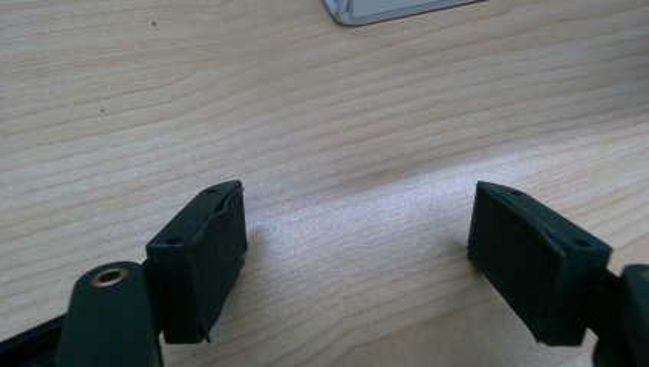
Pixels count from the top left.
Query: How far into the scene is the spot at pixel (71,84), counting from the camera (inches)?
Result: 5.6 inches.
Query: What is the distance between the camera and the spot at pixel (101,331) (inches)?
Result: 1.9 inches.
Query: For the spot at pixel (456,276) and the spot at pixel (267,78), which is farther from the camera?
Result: The spot at pixel (267,78).
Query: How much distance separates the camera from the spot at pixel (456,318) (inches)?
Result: 3.7 inches.
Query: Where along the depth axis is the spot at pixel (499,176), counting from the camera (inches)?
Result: 4.7 inches.
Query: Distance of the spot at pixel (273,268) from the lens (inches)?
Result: 4.0 inches.
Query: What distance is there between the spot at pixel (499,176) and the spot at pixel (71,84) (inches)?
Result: 7.0 inches.
